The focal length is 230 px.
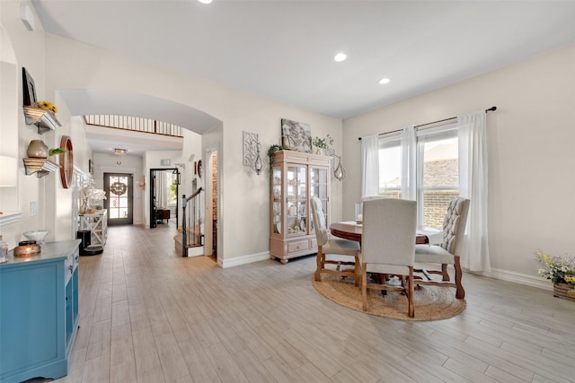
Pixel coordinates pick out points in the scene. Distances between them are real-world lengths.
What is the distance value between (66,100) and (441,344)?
4.72 m

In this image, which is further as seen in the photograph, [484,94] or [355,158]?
[355,158]

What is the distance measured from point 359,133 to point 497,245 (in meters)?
3.03

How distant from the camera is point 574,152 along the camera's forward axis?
8.82 feet

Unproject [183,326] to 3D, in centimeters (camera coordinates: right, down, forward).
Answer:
(-94, 122, 210)

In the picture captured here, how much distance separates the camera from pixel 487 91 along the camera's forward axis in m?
3.32

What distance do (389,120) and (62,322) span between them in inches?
199

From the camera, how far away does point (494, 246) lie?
10.7 feet

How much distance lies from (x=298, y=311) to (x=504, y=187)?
10.6 feet

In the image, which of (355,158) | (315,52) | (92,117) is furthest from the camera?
(92,117)

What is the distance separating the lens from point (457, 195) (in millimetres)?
3691

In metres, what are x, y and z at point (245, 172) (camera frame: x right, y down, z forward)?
(-0.72, -0.32, 3.99)

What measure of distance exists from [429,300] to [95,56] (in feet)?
15.5

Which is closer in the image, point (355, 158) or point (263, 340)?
point (263, 340)

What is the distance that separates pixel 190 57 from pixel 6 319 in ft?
9.73

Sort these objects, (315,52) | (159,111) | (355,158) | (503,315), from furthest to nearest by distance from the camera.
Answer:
(355,158)
(159,111)
(315,52)
(503,315)

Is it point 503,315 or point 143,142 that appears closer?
point 503,315

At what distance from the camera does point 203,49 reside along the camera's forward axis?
2.81 meters

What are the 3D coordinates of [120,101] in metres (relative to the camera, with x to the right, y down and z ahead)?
(-2.24, -1.21, 3.13)

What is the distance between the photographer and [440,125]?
378 centimetres

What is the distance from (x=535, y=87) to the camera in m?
2.95

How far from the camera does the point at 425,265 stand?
370 centimetres

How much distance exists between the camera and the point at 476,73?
11.0 ft
